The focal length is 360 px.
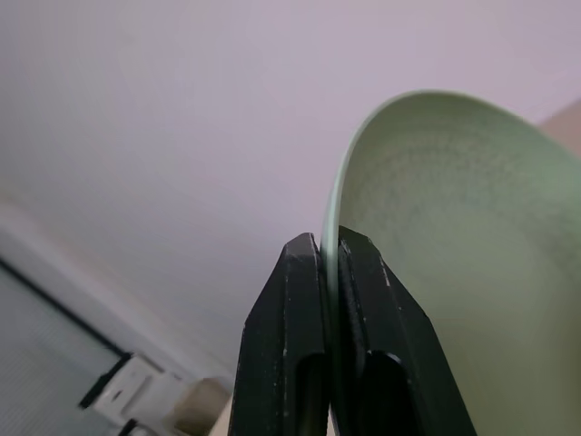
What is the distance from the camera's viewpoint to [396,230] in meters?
0.133

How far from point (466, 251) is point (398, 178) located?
0.155 ft

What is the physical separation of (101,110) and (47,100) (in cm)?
16.9

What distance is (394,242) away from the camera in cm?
13.0

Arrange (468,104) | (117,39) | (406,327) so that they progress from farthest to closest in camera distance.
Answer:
(117,39) > (468,104) > (406,327)

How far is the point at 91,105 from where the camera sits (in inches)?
33.86

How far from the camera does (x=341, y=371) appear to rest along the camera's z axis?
0.068 m

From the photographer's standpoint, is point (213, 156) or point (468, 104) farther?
point (213, 156)

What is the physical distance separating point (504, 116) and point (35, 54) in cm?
101.5

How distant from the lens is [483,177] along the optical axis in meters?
0.168

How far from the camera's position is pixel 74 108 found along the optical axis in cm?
88.2

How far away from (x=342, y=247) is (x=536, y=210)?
150 millimetres

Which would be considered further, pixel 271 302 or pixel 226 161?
pixel 226 161

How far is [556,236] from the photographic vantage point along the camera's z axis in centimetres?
17.4

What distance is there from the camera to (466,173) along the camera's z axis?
0.163 m

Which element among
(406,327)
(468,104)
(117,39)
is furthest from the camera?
(117,39)

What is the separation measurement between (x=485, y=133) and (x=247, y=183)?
687 millimetres

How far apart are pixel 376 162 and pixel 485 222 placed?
7.2 cm

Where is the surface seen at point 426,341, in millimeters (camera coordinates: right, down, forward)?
(24, 22, 62)

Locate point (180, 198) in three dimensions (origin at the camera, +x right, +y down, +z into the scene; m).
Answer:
(-0.278, -0.050, 0.941)

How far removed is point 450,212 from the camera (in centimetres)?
15.5

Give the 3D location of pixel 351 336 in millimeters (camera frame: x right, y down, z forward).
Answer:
(12, 22, 65)

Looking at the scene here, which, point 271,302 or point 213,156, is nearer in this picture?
point 271,302
